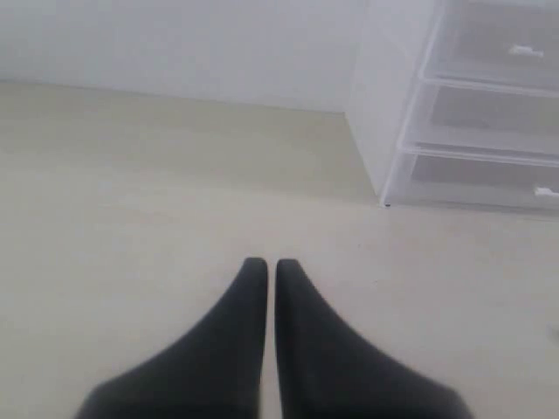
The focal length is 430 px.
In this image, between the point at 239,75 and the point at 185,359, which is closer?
the point at 185,359

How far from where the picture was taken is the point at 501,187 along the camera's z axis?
484 millimetres

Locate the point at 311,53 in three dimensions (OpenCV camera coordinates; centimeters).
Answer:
(4.9, -20.0, 63.3)

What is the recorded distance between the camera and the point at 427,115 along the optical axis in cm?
42.9

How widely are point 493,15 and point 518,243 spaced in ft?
0.709

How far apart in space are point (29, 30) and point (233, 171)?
14.60 inches

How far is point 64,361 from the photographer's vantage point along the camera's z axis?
0.282m

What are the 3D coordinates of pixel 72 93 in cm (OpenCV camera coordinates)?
(-30.2, -14.2, 64.0)

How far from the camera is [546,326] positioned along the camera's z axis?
34.0 cm

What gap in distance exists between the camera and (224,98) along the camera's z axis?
0.661 meters

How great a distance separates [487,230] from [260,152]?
0.883ft

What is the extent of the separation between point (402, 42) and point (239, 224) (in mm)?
250

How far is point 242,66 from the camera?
0.638 m

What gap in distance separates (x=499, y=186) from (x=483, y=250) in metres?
0.108

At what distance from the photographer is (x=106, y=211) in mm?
414

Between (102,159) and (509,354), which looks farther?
(102,159)

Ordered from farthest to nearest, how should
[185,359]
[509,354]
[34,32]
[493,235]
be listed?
[34,32]
[493,235]
[509,354]
[185,359]

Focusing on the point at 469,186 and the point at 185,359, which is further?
the point at 469,186

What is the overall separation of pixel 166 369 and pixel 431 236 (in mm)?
395

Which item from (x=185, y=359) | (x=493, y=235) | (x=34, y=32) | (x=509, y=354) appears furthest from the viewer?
(x=34, y=32)

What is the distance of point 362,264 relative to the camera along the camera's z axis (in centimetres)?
38.1

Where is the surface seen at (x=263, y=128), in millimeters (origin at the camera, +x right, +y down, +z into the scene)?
(-20, -85, 596)

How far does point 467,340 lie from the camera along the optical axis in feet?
1.059
